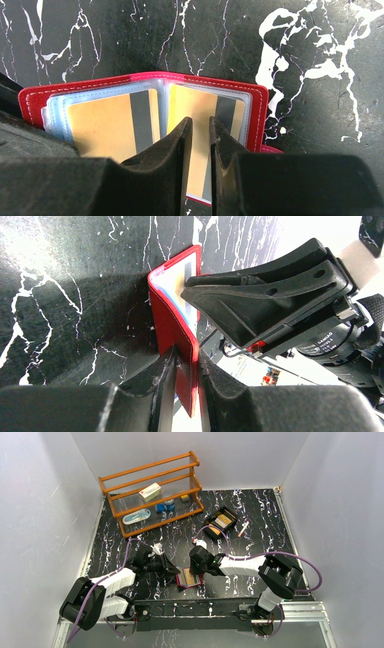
Operator: Tell me how far into the scene the holder near 256,106 sits, measured from the camera. [cm] Round it.
Robot: 14 centimetres
Operator: Based on this wrist cam shot, is the holder near 256,106 left of where the TCP is now? (yes/no)
Robot: no
